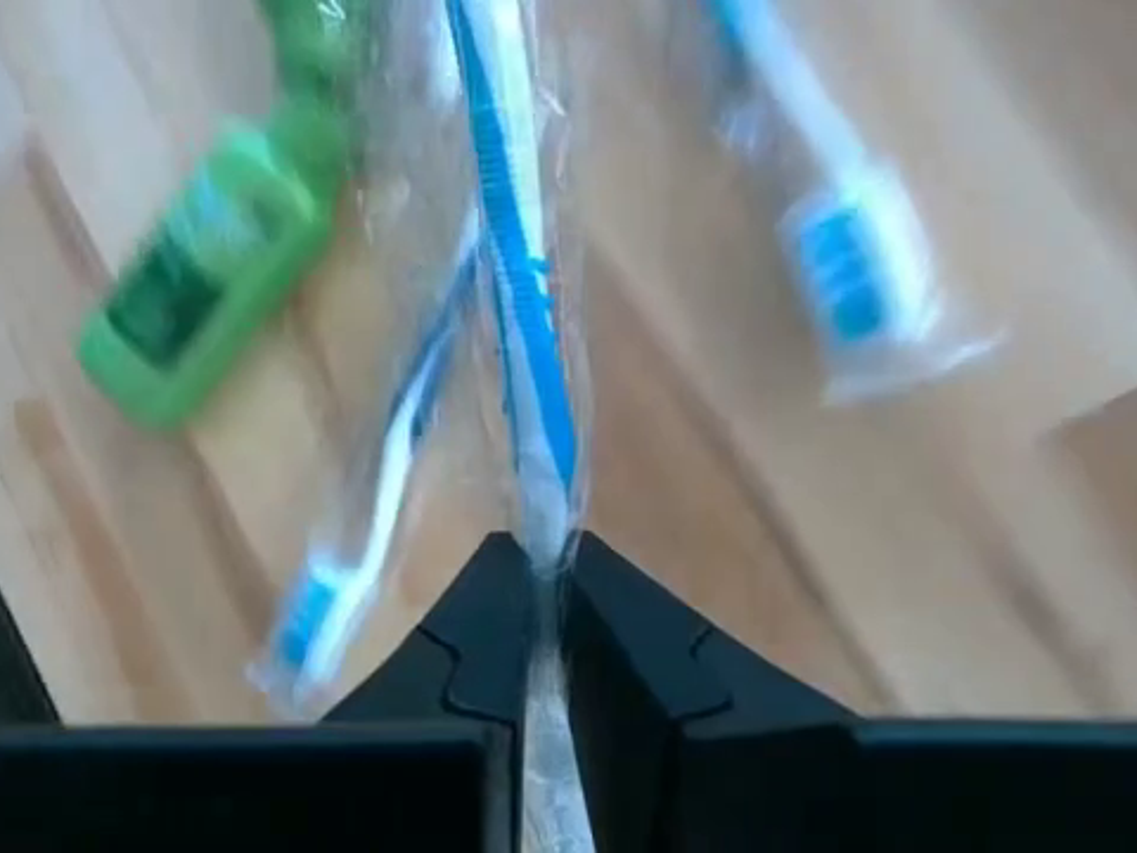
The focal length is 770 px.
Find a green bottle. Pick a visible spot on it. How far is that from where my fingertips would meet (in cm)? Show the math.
Where the fingertips would meet: pixel (550, 559), depth: about 10.9 cm
Green bottle: pixel (240, 235), depth: about 19.0 cm
Ahead = object depth - fingertip depth = 19.0 - 10.9 = 8.1 cm
Right of the fingertips: about -6.9 cm
Down from the fingertips: about -6.6 cm
Distance = sqrt(ahead^2 + right^2 + down^2) = sqrt(8.1^2 + (-6.9)^2 + (-6.6)^2) = 12.5 cm
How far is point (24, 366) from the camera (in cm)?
24.4
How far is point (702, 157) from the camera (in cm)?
17.8
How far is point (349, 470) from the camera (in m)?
0.206
